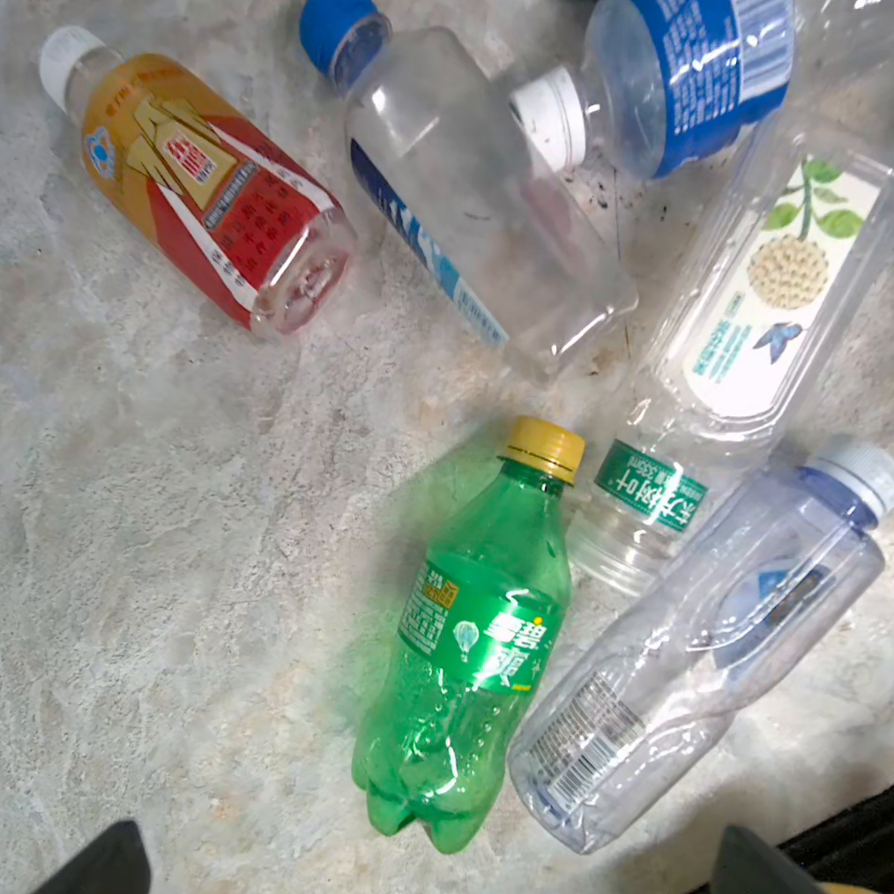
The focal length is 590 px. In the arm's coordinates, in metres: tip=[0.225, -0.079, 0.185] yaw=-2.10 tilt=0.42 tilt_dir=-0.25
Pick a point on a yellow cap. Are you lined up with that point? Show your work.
Yellow cap: at (543, 444)
Going straight down, the gripper lands at: (463, 640)
Offset right in the picture ≈ 0.030 m
Offset up in the picture ≈ 0.066 m
Picture right, in the arm's axes = (cos(yaw), sin(yaw)) = (cos(-2.10), sin(-2.10)) = (-0.505, -0.863)
Picture up, in the arm's axes = (-sin(yaw), cos(yaw)) = (0.863, -0.505)
Move = offset right * picture right + offset up * picture up = 0.030 * (-0.505, -0.863) + 0.066 * (0.863, -0.505) = (0.042, -0.059) m
Goal = tip + move = (0.225, -0.079) + (0.042, -0.059) = (0.267, -0.138) m
Length of the move = sqrt(0.042^2 + (-0.059)^2) = 0.072 m
Lined up (within 0.02 m)? 0.072 >= 0.02, so no
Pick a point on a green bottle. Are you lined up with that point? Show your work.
Green bottle: at (490, 595)
Going straight down, the gripper lands at: (463, 640)
Offset right in the picture ≈ 0.010 m
Offset up in the picture ≈ 0.015 m
Picture right, in the arm's axes = (cos(yaw), sin(yaw)) = (cos(-2.10), sin(-2.10)) = (-0.505, -0.863)
Picture up, in the arm's axes = (-sin(yaw), cos(yaw)) = (0.863, -0.505)
Move = offset right * picture right + offset up * picture up = 0.010 * (-0.505, -0.863) + 0.015 * (0.863, -0.505) = (0.008, -0.016) m
Goal = tip + move = (0.225, -0.079) + (0.008, -0.016) = (0.233, -0.095) m
Length of the move = sqrt(0.008^2 + (-0.016)^2) = 0.018 m
Lined up (within 0.02 m)? 0.018 < 0.02, so yes
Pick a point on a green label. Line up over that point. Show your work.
Green label: at (649, 485)
Going straight down, the gripper lands at: (463, 640)
Offset right in the picture ≈ 0.069 m
Offset up in the picture ≈ 0.052 m
Picture right, in the arm's axes = (cos(yaw), sin(yaw)) = (cos(-2.10), sin(-2.10)) = (-0.505, -0.863)
Picture up, in the arm's axes = (-sin(yaw), cos(yaw)) = (0.863, -0.505)
Move = offset right * picture right + offset up * picture up = 0.069 * (-0.505, -0.863) + 0.052 * (0.863, -0.505) = (0.010, -0.086) m
Goal = tip + move = (0.225, -0.079) + (0.010, -0.086) = (0.235, -0.165) m
Length of the move = sqrt(0.010^2 + (-0.086)^2) = 0.087 m
Lined up already (within 0.02 m)? 0.087 >= 0.02, so no
